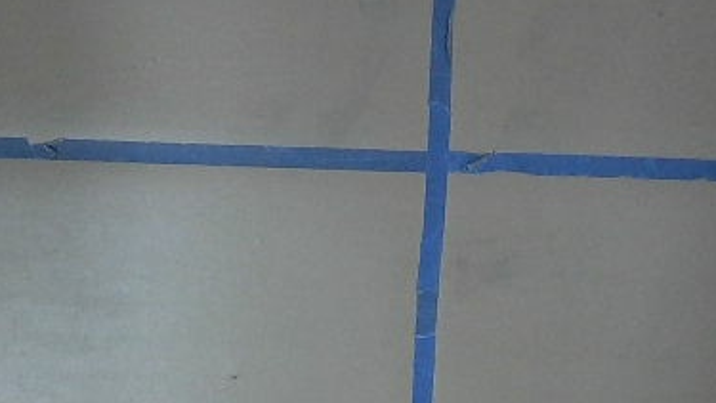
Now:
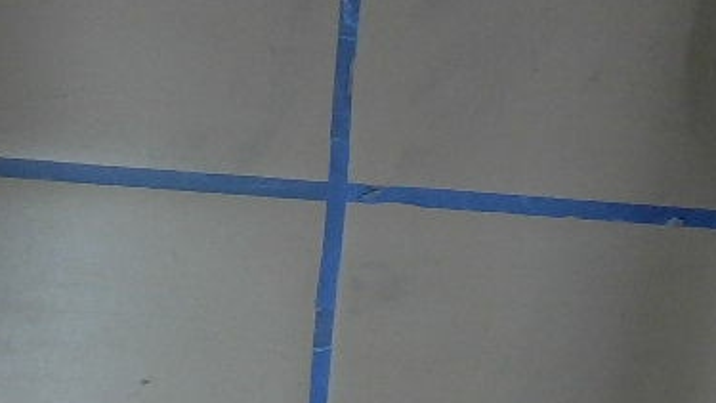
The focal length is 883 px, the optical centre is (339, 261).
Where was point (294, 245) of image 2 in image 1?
[392, 223]
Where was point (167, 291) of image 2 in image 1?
[254, 278]
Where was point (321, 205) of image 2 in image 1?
[421, 177]
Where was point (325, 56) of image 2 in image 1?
[421, 10]
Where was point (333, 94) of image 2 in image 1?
[431, 52]
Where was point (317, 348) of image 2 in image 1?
[420, 335]
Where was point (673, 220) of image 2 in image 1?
out of view
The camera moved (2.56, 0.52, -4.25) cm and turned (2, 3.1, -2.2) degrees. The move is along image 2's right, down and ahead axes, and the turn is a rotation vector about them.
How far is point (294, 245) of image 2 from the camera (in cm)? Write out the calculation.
In image 1: (392, 223)
Lens distortion: small
Without the rotation = (392, 223) rotated by (-2, -3.1, 2.2) degrees = (345, 255)
Disparity in x = 345 − 294 = 51 px
Pixels from centre = 345 − 339 = 6 px
Depth = (focal length × move right − pixels from centre × move ahead) ÷ disparity = (883 × 2.56 − 6 × (-4.25)) ÷ 51 = (2260.48 − (-25.5)) ÷ 51 = 2285.98 ÷ 51 = 44.8 cm
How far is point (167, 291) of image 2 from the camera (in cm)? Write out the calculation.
In image 1: (254, 278)
Lens distortion: small
Without the rotation = (254, 278) rotated by (-2, -3.1, 2.2) degrees = (204, 305)
Disparity in x = 204 − 167 = 37 px
Pixels from centre = 204 − 339 = -135 px
Depth = (focal length × move right − pixels from centre × move ahead) ÷ disparity = (883 × 2.56 − (-135) × (-4.25)) ÷ 37 = (2260.48 − 573.75) ÷ 37 = 1686.73 ÷ 37 = 45.6 cm
